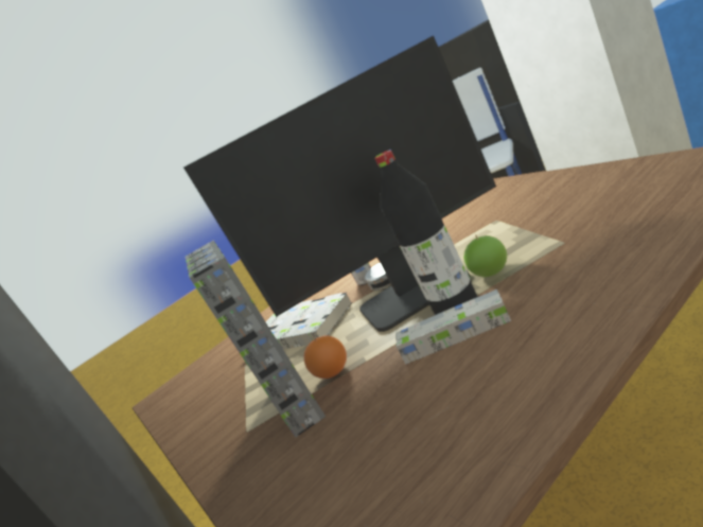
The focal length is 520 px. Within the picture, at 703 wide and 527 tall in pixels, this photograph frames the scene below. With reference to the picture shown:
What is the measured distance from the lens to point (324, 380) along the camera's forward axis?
0.959 m

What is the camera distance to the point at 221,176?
3.119 ft

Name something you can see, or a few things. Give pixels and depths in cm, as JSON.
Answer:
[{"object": "bottle", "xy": [423, 236], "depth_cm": 87.9}, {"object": "book", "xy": [309, 320], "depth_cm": 117.0}, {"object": "monitor", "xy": [330, 181], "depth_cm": 100.1}, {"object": "box", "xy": [252, 337], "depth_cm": 79.1}]

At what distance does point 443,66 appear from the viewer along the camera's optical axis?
1010mm

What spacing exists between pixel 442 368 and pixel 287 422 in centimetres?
25.8

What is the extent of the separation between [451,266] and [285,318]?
1.631 feet

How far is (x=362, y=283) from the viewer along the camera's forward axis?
50.41 inches

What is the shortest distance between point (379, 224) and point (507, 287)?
11.00 inches

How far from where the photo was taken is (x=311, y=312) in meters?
1.210

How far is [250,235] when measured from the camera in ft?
3.233

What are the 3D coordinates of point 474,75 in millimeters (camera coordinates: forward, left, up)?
(2615, -622, 950)

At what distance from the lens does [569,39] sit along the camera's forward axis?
159.7 centimetres

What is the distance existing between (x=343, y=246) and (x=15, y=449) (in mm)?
730

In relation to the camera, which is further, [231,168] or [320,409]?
[231,168]

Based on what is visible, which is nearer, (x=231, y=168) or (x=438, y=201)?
(x=231, y=168)

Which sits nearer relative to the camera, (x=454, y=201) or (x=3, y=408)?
(x=3, y=408)

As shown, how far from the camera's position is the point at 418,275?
3.027ft

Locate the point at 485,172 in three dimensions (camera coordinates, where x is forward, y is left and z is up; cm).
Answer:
(107.7, -27.8, 19.0)
